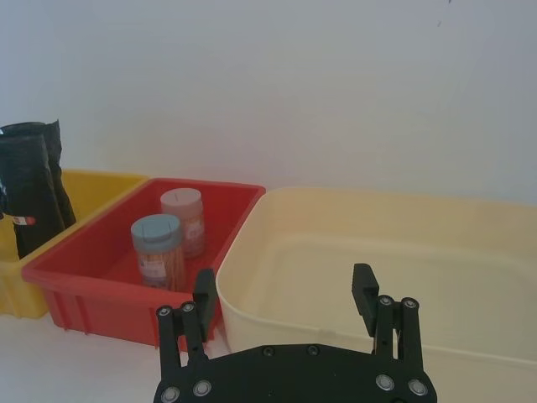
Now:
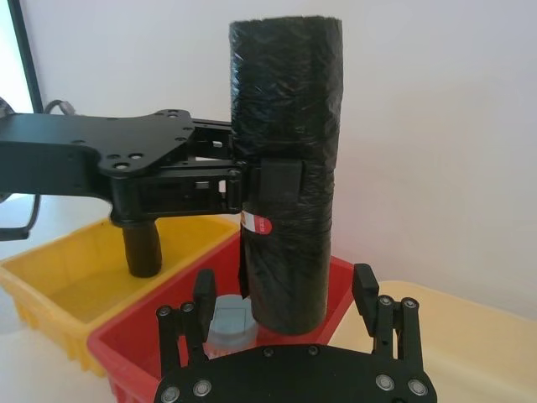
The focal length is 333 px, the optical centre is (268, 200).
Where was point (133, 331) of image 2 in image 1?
[65, 265]
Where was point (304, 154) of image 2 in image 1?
moved
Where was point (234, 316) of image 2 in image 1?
[159, 226]
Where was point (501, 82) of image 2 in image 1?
[335, 20]
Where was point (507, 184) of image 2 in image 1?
[354, 99]
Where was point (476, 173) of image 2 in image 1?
[332, 95]
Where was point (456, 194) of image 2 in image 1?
[322, 115]
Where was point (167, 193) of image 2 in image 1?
moved
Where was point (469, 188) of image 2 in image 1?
[330, 108]
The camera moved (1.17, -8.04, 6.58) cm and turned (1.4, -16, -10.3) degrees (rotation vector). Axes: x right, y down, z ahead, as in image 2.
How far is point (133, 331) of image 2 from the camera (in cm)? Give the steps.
Same point in image 1: (65, 265)
Lens distortion: small
Corrected for the turn = (65, 265) rotated by (-1.4, 16, 10.3) degrees = (168, 240)
Disparity in y = 240 - 331 = -91 px
Pixels from centre = 240 - 200 = 40 px
Depth = (focal length * move down - pixels from centre * move ahead) / disparity = (333 * (-8.04) - 40 * 6.58) / (-91) = (-2677.32 - 263.2) / (-91) = -2940.52 / (-91) = 32.3 cm
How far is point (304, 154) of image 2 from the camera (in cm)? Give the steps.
Same point in image 1: it moved, so can't triangulate
Estimated depth ≈ 13.8 cm
